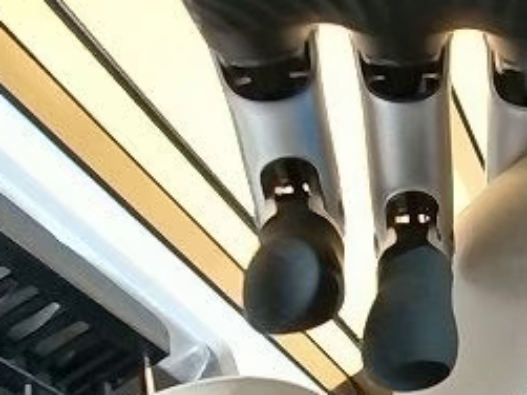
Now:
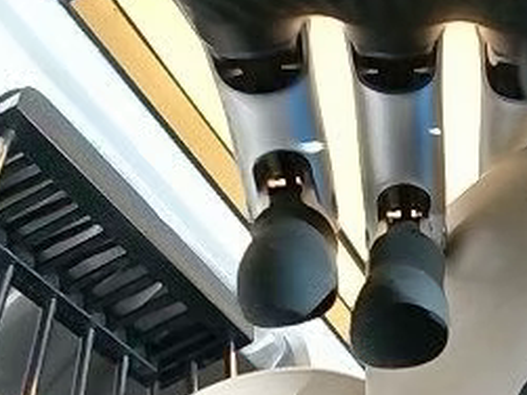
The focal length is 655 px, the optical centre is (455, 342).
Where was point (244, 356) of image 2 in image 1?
[163, 370]
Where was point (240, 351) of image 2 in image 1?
[157, 366]
